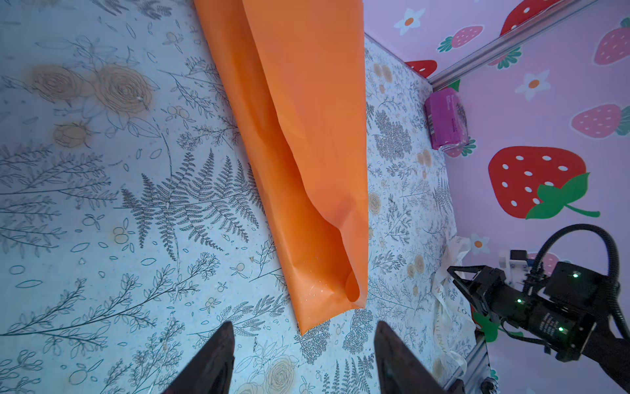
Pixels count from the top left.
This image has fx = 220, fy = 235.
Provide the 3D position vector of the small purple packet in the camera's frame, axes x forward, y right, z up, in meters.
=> 0.557, 0.359, 0.192
